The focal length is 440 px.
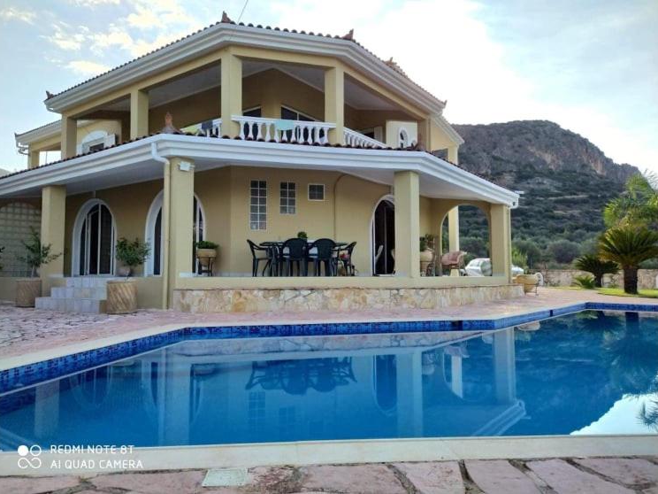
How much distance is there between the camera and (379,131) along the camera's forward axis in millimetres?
14839

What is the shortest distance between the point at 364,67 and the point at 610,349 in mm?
8697

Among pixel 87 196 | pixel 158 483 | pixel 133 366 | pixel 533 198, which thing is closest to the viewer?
pixel 158 483

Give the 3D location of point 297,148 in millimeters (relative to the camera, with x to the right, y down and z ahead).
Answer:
(-703, -2211, 9936)

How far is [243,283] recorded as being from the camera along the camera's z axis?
30.6ft

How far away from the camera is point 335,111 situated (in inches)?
440

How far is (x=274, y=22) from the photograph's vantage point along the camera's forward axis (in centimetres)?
1097

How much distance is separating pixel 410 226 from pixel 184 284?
5136 mm

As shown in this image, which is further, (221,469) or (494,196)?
(494,196)

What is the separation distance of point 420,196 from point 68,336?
467 inches

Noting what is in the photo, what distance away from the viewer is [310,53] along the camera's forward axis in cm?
1105

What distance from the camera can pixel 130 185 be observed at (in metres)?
13.3

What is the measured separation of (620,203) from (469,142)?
129 ft

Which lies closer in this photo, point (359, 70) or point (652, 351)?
point (652, 351)

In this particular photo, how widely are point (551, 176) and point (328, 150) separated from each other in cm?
4954

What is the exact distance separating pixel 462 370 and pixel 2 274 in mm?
14617

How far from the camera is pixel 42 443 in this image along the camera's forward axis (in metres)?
3.17

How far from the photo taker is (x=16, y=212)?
14.4 meters

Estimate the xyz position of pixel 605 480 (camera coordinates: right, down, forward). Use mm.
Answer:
(1367, 1152, 2196)

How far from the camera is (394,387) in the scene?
4923 mm

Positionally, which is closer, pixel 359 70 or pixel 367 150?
pixel 367 150

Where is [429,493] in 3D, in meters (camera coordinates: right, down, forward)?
(0.47, 1.15, 2.07)

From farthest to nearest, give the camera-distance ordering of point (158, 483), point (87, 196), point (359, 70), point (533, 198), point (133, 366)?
point (533, 198), point (87, 196), point (359, 70), point (133, 366), point (158, 483)
